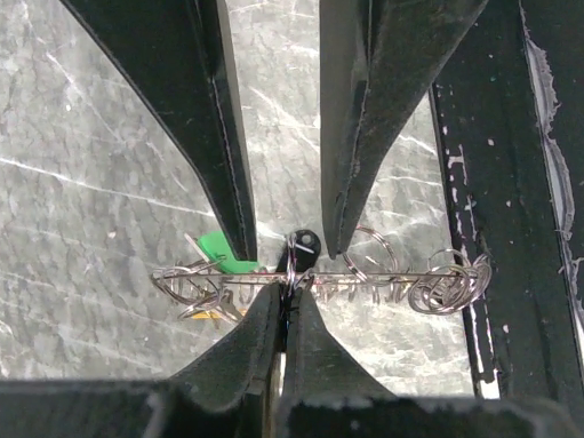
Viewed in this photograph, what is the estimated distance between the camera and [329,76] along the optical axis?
0.108m

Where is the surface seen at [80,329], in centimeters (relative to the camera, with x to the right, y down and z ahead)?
(-14.1, 7.5, 33.2)

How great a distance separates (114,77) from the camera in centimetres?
35.8

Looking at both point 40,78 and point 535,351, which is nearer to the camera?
point 535,351

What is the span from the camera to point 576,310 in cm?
28.8

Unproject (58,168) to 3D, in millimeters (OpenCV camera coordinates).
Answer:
(-163, -35, 353)

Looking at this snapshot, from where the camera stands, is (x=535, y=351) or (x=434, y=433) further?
(x=535, y=351)

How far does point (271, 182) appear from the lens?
1.084ft

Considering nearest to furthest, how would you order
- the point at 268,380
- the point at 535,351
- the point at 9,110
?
the point at 268,380 → the point at 535,351 → the point at 9,110

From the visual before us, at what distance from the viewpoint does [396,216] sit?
1.036 ft

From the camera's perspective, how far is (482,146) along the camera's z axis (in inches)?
12.35

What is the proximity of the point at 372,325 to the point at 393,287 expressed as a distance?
0.090ft

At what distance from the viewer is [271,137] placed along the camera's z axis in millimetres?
335

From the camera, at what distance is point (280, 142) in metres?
0.334

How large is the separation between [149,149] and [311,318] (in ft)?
0.867

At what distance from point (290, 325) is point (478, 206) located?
0.758ft

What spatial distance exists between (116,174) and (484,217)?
0.812 ft

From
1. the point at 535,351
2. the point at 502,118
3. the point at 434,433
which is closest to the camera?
the point at 434,433

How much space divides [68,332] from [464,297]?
0.855 ft

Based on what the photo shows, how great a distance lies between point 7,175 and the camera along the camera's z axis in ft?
1.174

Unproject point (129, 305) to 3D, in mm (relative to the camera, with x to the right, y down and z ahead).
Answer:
(-108, 58, 330)

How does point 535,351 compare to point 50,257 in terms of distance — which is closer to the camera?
point 535,351

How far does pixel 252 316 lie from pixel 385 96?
59 millimetres
